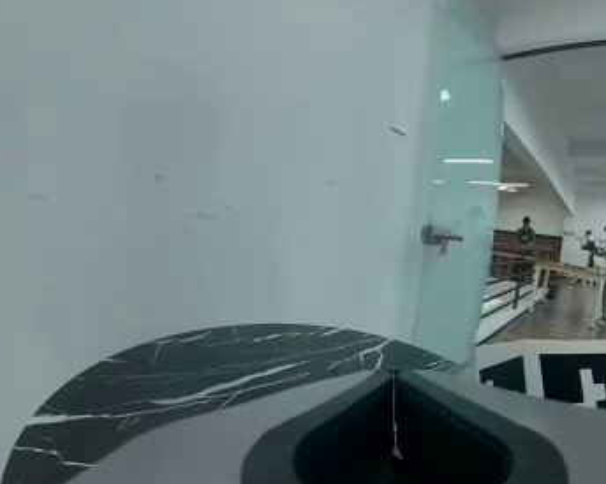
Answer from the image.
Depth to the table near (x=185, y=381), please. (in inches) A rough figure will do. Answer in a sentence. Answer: It's about 18 inches away.
